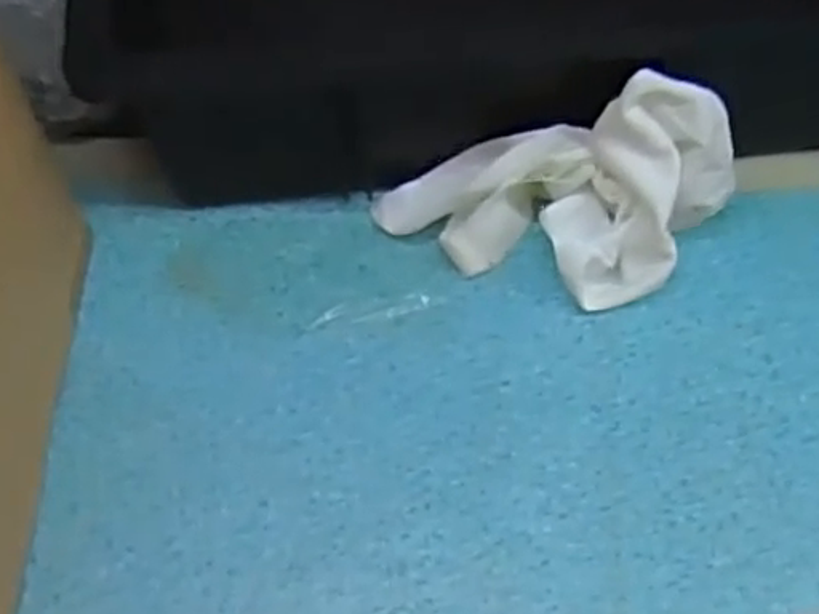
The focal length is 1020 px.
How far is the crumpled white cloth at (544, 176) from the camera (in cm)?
41.2
